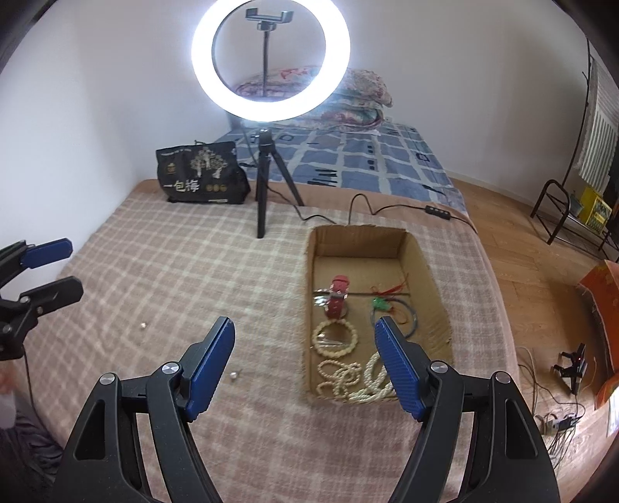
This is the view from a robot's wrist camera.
How far away does the cardboard box at pixel <418, 257> sit from the point where this was shot (millimetres)? Format: JSON
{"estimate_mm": 332}
From the camera, how far is the spot at <332, 154> (millimetres)? Format: JSON
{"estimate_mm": 800}
Estimate the distance between the camera and the spot at <349, 108>. I need it in millimetres. Format: JSON
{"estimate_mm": 922}
depth of the spot at <161, 283>
I need it in millimetres. Format: JSON
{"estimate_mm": 362}
In this picture, how far from the camera is the spot at <385, 291> (millimetres)? Format: JSON
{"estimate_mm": 350}
